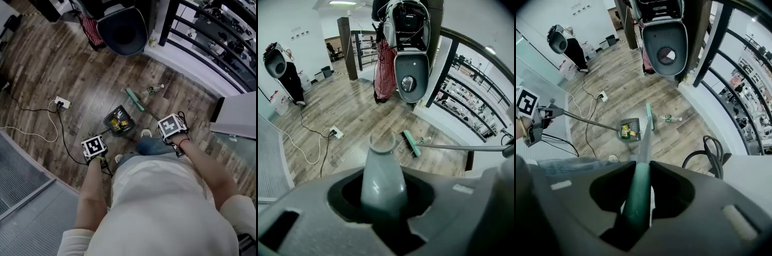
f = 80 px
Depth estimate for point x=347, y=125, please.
Estimated at 86.6cm.
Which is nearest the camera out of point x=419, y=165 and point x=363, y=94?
Should be point x=419, y=165.
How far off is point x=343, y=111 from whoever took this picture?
Around 98.5cm.
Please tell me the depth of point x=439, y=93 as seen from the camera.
I'd estimate 79.1cm.
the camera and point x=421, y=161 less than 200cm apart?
Yes
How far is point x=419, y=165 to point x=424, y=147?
Somewhere around 20.3cm.
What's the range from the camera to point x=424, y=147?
Its depth is about 79.6cm.
